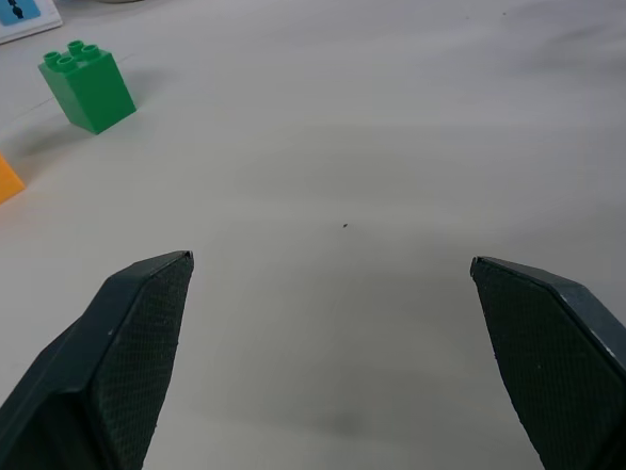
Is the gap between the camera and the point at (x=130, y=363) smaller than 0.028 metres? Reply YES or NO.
NO
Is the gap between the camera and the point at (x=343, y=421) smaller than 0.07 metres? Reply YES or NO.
NO
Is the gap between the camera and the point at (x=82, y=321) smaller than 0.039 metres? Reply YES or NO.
NO
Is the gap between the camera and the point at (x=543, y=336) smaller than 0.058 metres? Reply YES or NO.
NO
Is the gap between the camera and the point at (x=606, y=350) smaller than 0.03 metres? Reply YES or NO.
NO
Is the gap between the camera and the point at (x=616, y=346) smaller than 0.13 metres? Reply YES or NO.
YES
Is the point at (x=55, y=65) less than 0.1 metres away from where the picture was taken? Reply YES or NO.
NO
